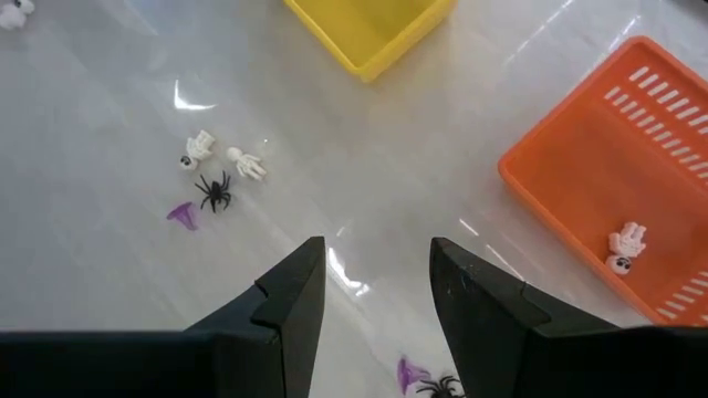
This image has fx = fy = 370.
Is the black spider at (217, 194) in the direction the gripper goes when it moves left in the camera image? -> Yes.
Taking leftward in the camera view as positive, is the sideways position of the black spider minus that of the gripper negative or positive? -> Positive.
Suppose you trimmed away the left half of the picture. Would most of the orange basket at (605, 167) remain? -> Yes.
